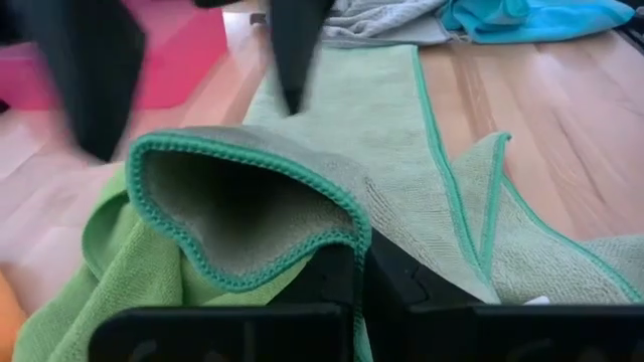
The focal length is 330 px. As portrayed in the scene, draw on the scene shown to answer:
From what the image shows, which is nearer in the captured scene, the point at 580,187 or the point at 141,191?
the point at 141,191

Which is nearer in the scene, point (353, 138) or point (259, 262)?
point (259, 262)

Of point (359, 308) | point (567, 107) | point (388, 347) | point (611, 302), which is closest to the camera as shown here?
point (388, 347)

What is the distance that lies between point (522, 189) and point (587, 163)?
5.7 centimetres

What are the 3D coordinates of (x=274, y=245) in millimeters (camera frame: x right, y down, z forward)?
(-15, 19, 99)

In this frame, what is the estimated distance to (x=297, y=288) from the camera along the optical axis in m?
0.064

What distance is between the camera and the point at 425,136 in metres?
0.268

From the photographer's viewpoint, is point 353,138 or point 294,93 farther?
point 353,138

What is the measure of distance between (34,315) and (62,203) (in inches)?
5.33

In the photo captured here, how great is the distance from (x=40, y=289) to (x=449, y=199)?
0.276 m

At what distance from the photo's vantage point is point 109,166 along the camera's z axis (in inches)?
11.88

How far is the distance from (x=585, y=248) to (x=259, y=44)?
1.421 feet

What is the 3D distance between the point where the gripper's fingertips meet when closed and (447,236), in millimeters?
97

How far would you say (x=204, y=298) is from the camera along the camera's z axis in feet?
0.609

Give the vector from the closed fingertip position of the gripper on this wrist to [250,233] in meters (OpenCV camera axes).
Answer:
(-0.035, -0.002, -0.001)

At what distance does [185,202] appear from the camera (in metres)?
0.101

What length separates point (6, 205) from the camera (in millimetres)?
279

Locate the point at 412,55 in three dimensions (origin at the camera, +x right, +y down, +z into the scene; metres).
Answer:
(0.098, -0.144, 0.365)

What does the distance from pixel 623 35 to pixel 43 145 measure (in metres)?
0.638

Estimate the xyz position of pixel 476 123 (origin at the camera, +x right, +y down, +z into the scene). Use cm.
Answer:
(13.2, -5.3, 28.1)

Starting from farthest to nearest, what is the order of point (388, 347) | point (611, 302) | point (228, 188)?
point (611, 302) → point (228, 188) → point (388, 347)

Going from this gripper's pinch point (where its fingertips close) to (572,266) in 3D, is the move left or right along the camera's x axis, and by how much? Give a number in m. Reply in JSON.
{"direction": "right", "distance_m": 0.117}

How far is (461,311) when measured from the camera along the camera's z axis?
0.041 metres

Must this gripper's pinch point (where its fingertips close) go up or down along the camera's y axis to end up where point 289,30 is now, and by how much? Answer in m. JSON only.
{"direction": "up", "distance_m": 0.058}

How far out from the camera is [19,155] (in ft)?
1.087

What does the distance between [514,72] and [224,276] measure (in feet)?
1.155

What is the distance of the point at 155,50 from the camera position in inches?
12.72
